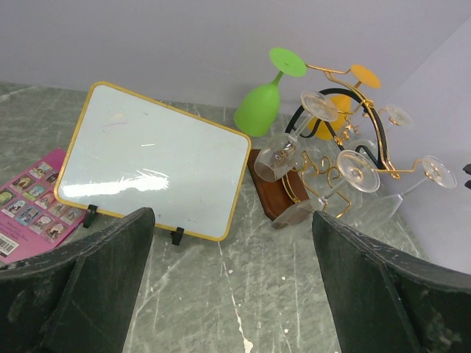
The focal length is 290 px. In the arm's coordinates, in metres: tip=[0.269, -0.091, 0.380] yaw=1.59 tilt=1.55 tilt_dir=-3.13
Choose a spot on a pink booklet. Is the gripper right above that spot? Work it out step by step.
Pink booklet: at (37, 222)
Where the gripper would land: (137, 336)
Offset right in the picture ≈ -0.186 m
Offset up in the picture ≈ 0.143 m
Picture right, in the arm's axes = (cos(yaw), sin(yaw)) = (cos(1.59), sin(1.59)) = (-0.019, 1.000)
Picture up, in the arm's axes = (-sin(yaw), cos(yaw)) = (-1.000, -0.019)
Move = offset right · picture right + offset up · picture up = -0.186 · (-0.019, 1.000) + 0.143 · (-1.000, -0.019) = (-0.139, -0.189) m
Target = tip + move = (0.269, -0.091) + (-0.139, -0.189) = (0.130, -0.280) m
Distance to move = √((-0.139)² + (-0.189)²) = 0.235 m
Lined up (within 0.02 m)? 0.235 ≥ 0.02, so no
